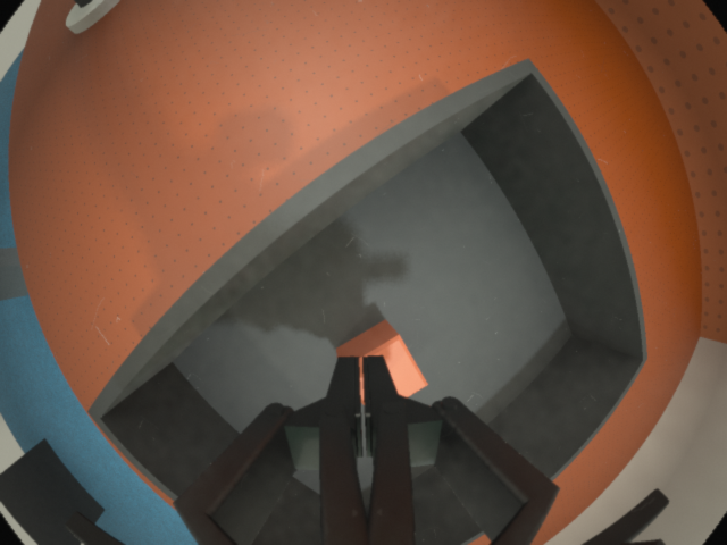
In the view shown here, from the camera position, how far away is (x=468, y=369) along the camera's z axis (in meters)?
0.148

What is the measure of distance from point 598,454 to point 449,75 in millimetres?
442

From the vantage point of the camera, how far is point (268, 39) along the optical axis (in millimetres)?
120

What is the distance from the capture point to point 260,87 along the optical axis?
123 millimetres

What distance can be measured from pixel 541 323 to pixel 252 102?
0.227m

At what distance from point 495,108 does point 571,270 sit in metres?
0.101

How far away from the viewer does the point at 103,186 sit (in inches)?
4.42

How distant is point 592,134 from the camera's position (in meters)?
0.157

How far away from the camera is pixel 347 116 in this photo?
13.1 cm

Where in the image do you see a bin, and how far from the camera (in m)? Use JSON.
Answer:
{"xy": [423, 257], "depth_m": 0.139}

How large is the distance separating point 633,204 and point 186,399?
39.9 centimetres

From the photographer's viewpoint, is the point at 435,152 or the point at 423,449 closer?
the point at 423,449

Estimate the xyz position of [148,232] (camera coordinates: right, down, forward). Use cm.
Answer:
(-12.4, -2.3, 12.1)

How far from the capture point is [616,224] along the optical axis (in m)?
0.081

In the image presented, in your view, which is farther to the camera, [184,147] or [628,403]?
[628,403]

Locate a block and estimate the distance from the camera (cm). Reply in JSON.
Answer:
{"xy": [394, 355], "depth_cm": 11.0}

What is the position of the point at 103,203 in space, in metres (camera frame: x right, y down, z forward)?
(-0.168, -0.044, 0.113)

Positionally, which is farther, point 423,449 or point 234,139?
point 234,139

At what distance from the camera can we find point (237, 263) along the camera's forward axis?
63mm
